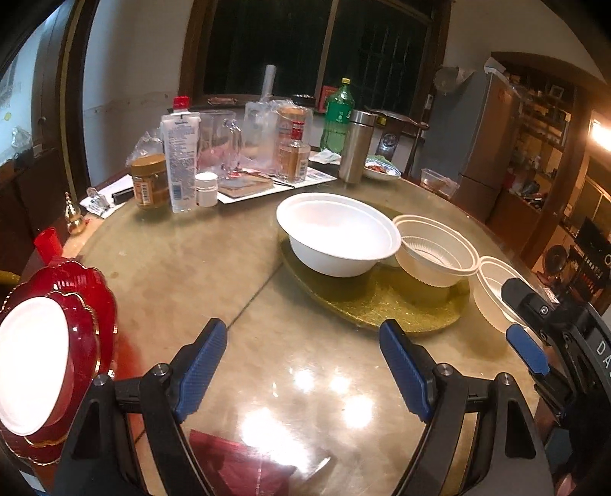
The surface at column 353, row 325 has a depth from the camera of 10.2 in.
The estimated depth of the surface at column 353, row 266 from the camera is 9.3 in.
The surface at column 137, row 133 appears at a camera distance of 44.5 in.
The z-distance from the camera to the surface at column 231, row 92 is 49.4 in.
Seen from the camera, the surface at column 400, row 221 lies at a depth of 13.0 in.
